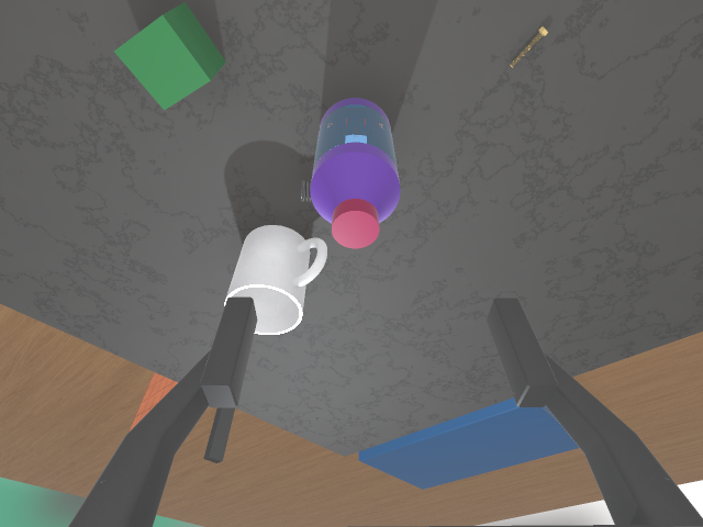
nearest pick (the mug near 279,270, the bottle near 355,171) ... The bottle.
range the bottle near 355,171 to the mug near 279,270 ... 6 inches.
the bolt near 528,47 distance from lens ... 12 inches.
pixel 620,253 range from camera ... 17 inches.
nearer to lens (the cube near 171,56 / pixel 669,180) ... The cube near 171,56.
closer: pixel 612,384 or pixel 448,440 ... Pixel 448,440.
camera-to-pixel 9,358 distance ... 82 inches.
